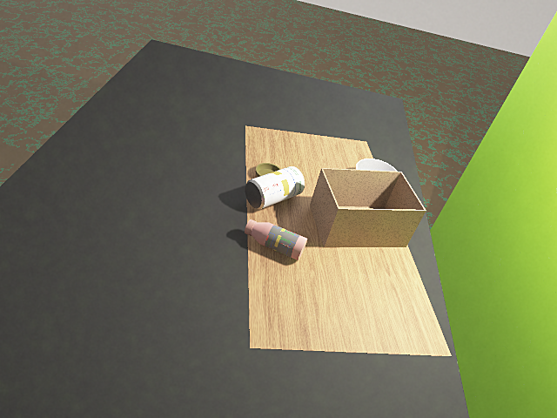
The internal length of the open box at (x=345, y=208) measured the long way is 183 mm.
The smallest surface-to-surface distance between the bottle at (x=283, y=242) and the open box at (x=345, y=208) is 45 mm.
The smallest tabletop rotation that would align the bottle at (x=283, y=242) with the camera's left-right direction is 22°.
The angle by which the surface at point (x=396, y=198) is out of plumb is 0°.
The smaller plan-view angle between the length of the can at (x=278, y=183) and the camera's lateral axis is 39°.
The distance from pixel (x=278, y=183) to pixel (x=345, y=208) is 166 mm.
